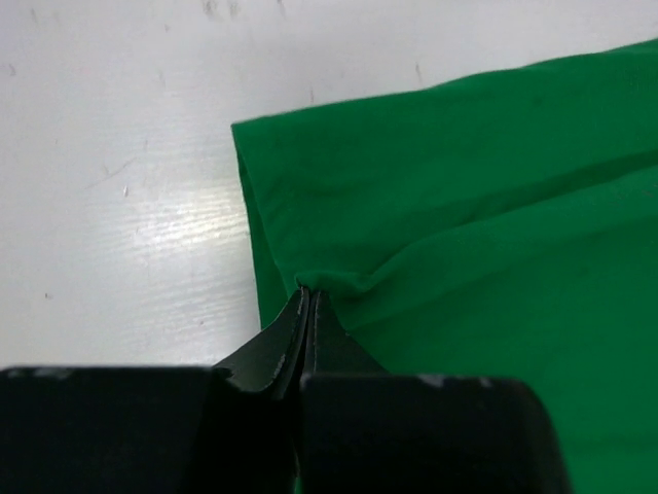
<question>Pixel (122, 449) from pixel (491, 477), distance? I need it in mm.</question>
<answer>Around 27 millimeters, point to point.</answer>
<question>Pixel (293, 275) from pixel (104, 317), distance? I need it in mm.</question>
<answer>Around 100 millimeters, point to point.</answer>
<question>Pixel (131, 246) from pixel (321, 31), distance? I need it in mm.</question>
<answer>Around 156 millimeters, point to point.</answer>
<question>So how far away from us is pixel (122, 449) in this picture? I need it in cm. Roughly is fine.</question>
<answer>It's roughly 3 centimeters from the lens.</answer>
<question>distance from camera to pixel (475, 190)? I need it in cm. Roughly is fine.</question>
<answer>Looks like 23 centimeters.</answer>
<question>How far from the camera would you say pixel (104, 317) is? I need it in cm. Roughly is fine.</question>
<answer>Roughly 21 centimeters.</answer>
